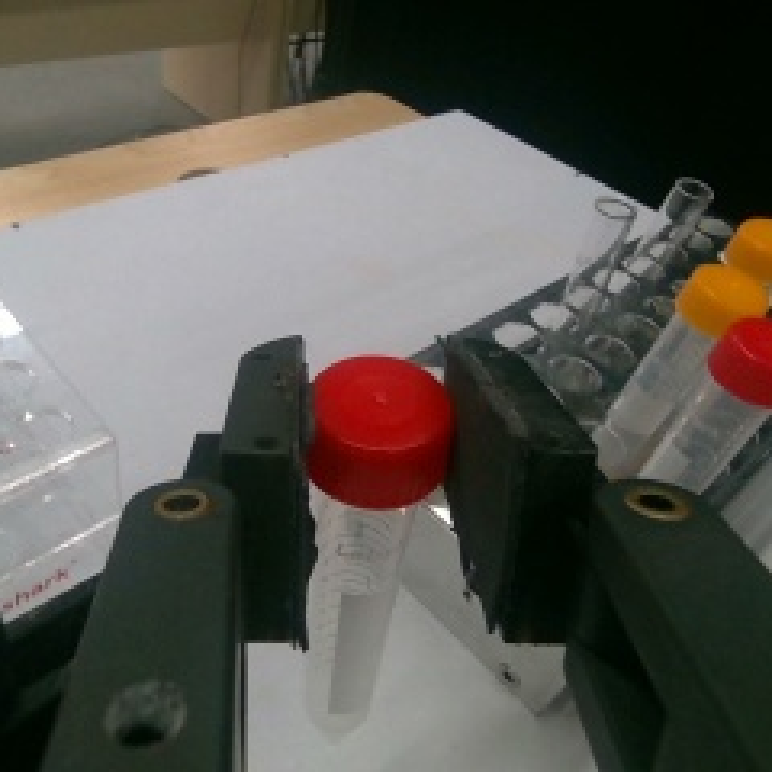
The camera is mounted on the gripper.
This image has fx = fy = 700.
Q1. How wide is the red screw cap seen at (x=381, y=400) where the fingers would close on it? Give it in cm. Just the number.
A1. 1.7

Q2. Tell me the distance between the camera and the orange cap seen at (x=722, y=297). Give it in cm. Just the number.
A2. 18.4

